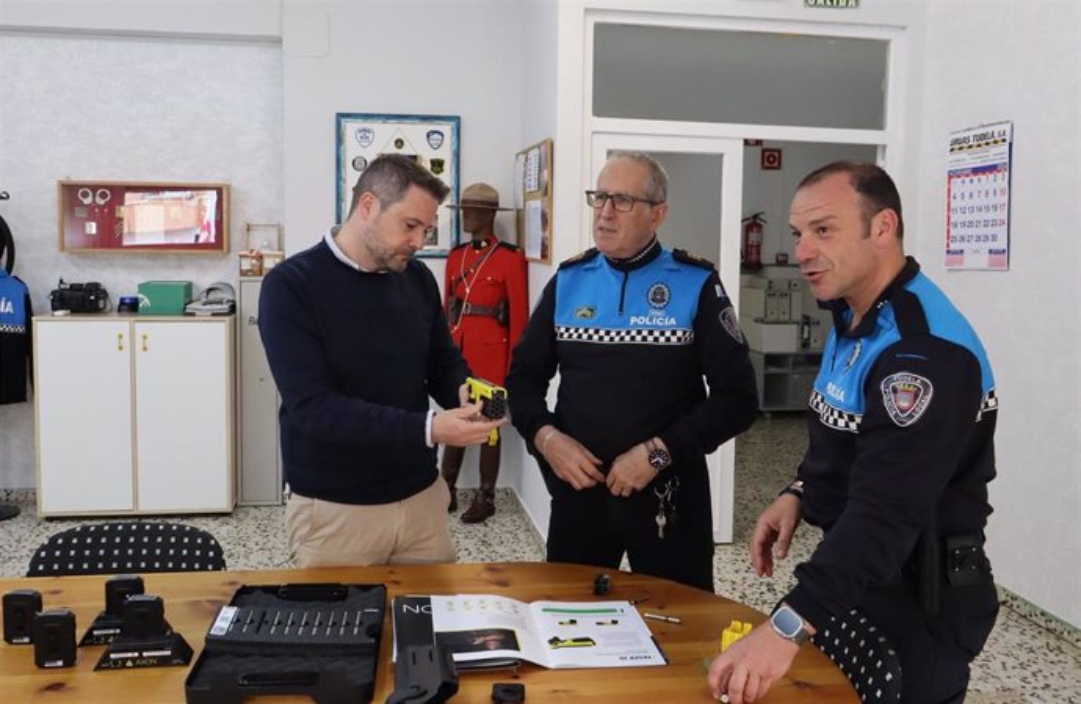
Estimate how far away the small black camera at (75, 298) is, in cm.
512.1
